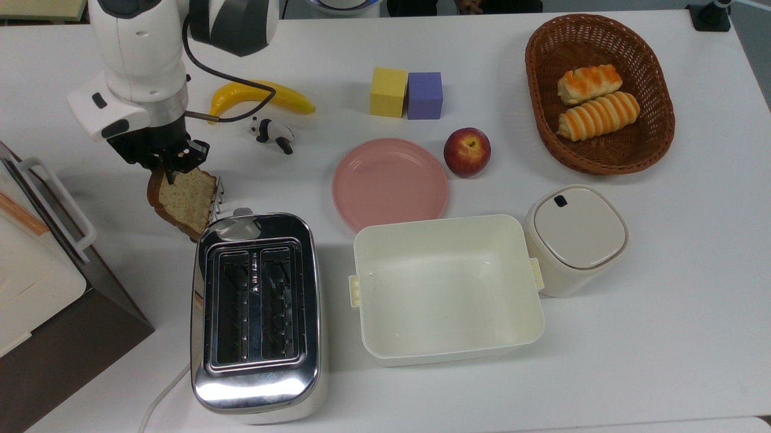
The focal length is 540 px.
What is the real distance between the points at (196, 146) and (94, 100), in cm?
15.5
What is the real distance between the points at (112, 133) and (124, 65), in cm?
9.7
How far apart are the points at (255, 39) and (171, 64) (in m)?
0.100
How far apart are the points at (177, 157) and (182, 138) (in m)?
0.077
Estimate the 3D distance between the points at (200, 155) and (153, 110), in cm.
13.1
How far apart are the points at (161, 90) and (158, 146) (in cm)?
11.1
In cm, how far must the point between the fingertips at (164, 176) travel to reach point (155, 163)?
3.7
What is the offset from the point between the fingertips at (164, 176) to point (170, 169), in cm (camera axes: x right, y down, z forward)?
2.5, -0.7, -4.1
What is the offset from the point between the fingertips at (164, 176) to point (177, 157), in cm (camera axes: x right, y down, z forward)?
3.3, -2.5, -3.5
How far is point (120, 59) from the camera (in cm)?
54.5
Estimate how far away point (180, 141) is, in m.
0.719
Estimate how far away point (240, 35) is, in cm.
60.6
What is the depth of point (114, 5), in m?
0.504
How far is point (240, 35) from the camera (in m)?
0.606
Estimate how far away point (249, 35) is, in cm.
60.8
